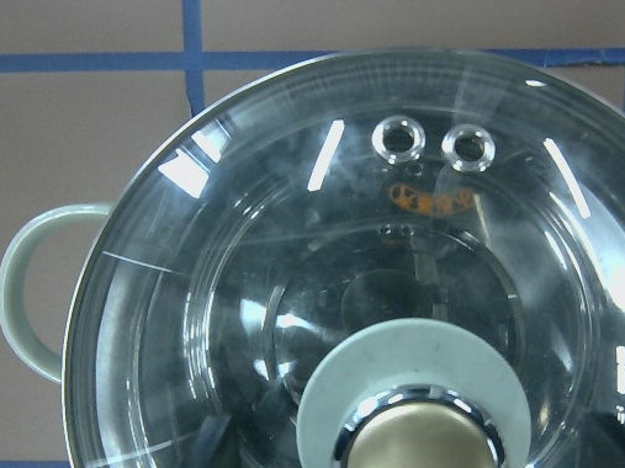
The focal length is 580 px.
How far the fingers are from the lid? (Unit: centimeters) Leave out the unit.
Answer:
9
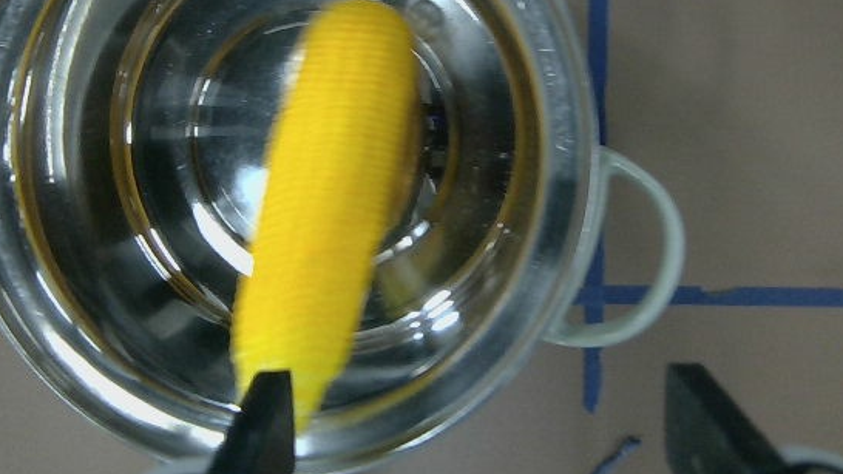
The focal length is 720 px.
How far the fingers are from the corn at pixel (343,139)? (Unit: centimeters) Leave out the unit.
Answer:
11
